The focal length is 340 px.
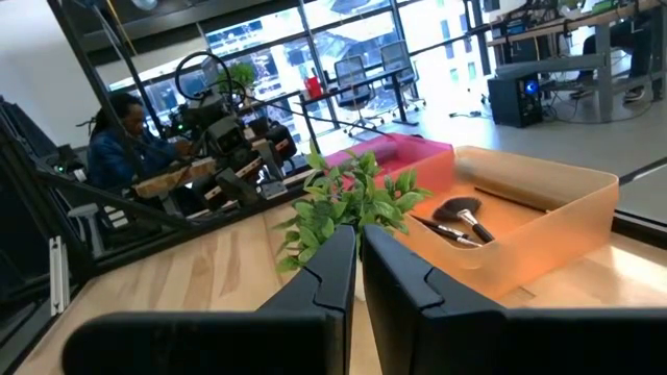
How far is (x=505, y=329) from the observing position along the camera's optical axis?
0.036m

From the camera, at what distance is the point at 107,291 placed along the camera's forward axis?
2.010 ft

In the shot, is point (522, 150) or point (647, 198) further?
point (522, 150)

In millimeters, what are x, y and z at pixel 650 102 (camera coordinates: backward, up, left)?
(-2969, 733, -2810)

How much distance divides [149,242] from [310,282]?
0.785 meters

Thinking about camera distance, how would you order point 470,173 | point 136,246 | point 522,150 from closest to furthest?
1. point 470,173
2. point 136,246
3. point 522,150

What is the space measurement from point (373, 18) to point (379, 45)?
34.1cm

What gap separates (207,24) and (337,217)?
4.615 meters

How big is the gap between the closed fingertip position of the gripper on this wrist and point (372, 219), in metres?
0.209

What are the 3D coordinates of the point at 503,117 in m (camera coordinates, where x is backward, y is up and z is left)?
(-3.579, 0.726, -1.818)

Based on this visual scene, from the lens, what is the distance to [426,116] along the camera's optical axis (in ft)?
16.028

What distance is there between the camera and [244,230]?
27.25 inches

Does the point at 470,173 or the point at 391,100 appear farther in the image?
the point at 391,100

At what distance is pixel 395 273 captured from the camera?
7.2cm

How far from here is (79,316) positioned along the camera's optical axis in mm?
553

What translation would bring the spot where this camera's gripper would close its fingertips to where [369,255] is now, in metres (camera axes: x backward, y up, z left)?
(0.017, 0.000, 0.000)

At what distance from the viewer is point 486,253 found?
0.296 metres

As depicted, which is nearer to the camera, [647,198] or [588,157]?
[647,198]

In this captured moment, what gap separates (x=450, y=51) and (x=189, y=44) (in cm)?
331.1

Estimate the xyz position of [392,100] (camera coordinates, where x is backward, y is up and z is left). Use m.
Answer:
(-4.621, 1.159, -0.821)

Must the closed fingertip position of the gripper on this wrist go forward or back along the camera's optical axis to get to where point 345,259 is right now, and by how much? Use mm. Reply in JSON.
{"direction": "back", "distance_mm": 30}

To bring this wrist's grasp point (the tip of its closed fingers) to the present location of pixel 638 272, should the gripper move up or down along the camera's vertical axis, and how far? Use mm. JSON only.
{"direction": "down", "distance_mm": 59}

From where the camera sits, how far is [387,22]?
437.7 centimetres

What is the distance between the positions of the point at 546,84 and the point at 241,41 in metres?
3.496

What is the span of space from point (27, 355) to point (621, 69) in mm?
4019

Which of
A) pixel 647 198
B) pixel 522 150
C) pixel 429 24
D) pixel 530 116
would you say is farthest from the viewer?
pixel 429 24

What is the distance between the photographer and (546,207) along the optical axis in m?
0.429
